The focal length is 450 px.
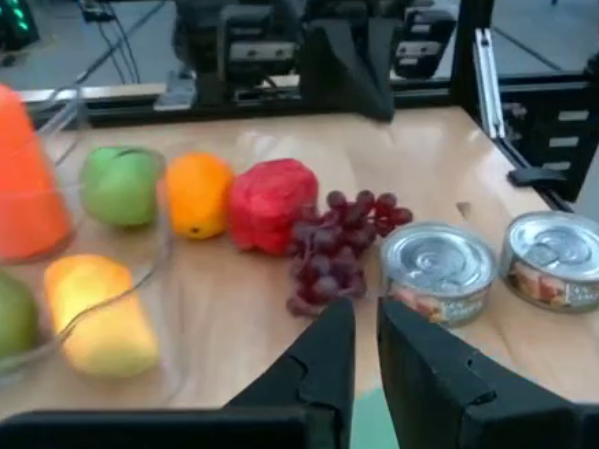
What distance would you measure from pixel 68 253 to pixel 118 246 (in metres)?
0.046

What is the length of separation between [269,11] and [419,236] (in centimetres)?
20.0

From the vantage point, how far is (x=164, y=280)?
0.384 meters

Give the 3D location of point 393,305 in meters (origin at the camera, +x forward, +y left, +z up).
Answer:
(0.099, -0.021, -0.018)

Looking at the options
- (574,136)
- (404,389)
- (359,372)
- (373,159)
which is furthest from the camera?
(574,136)

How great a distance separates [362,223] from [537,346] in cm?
16.1

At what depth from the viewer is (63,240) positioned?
1.409 ft

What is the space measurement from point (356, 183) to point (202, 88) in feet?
0.959

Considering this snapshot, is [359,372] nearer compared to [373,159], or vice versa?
[359,372]

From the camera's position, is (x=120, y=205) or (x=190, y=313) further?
(x=120, y=205)

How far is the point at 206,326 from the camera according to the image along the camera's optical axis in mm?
342

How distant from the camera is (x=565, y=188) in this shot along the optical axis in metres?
0.462

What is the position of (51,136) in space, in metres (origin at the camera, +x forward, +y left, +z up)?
(0.410, 0.222, 0.079)

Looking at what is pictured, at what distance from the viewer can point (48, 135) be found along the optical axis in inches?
16.02

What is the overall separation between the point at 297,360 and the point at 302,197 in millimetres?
311

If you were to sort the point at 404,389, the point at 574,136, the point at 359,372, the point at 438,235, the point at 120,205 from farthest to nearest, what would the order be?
the point at 574,136
the point at 120,205
the point at 438,235
the point at 359,372
the point at 404,389

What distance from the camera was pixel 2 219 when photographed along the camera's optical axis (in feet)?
1.264

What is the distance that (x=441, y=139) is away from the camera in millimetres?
565

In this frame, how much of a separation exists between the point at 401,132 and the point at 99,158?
36.6 centimetres

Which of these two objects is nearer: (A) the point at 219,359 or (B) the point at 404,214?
(A) the point at 219,359

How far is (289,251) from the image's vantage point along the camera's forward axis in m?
0.354

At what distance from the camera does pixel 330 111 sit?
64.2cm

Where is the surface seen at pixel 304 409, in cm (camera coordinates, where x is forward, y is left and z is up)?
(3.6, 0.0, -1.5)
